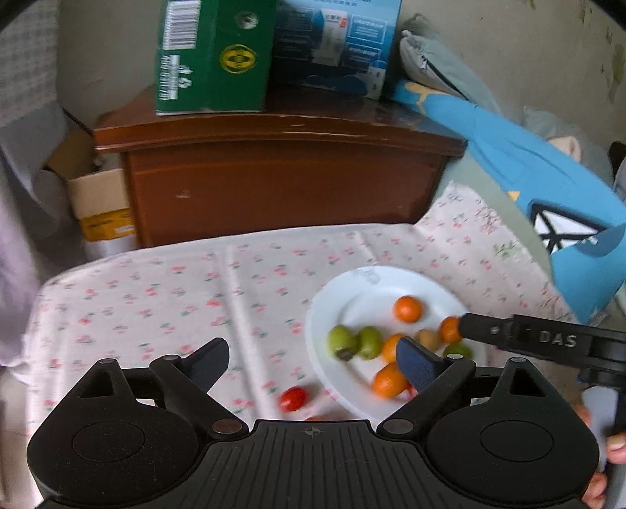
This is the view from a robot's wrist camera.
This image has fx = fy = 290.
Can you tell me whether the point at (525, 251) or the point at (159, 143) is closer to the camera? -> The point at (159, 143) is in front.
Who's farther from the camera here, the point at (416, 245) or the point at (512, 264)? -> Looks like the point at (416, 245).
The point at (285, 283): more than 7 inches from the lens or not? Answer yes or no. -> Yes
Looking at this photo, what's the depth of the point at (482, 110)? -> That's 13.6 inches.
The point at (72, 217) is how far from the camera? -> Roughly 14.7 inches.
